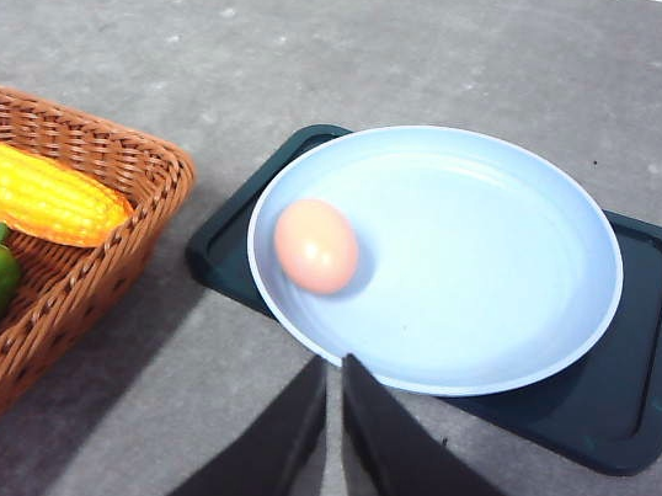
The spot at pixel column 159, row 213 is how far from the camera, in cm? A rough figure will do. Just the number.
27
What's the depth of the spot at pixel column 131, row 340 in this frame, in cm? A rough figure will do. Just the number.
30
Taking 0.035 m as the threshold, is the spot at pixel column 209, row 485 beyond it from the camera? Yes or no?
yes
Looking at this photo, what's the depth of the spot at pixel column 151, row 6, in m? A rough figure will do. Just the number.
0.56
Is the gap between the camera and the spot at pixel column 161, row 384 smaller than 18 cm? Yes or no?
no
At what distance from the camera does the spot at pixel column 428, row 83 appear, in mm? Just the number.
459
